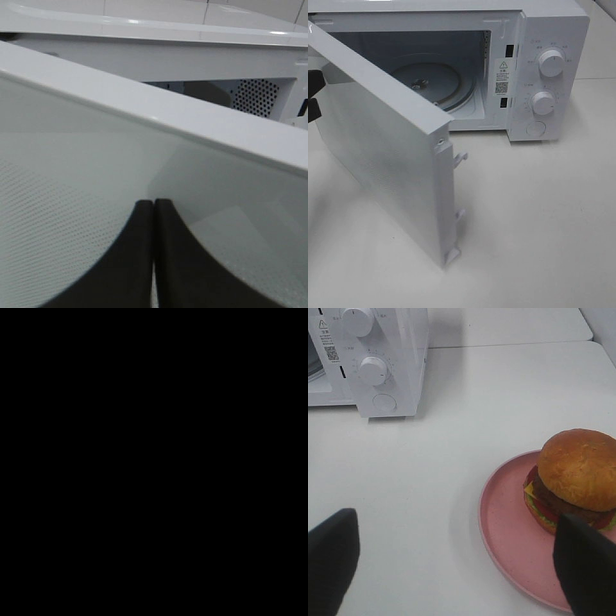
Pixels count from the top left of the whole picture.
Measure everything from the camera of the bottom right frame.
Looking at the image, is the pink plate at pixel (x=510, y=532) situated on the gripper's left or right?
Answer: right
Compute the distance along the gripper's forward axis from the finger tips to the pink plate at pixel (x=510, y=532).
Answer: about 8.2 inches
